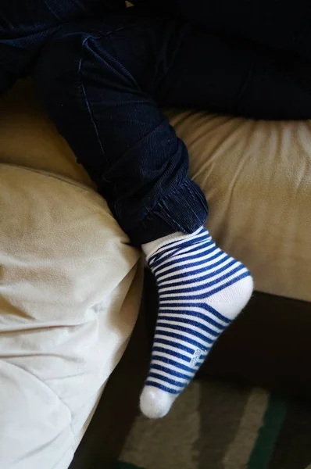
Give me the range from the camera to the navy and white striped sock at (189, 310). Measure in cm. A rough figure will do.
Roughly 77 cm.
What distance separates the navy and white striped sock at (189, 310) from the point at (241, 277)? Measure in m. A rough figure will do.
Roughly 0.06 m.
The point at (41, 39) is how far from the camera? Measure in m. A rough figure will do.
Roughly 0.82 m.
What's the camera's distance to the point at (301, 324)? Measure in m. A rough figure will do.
Roughly 0.84 m.
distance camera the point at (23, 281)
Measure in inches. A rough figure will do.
Roughly 29 in.
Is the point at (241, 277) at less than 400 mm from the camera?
No.
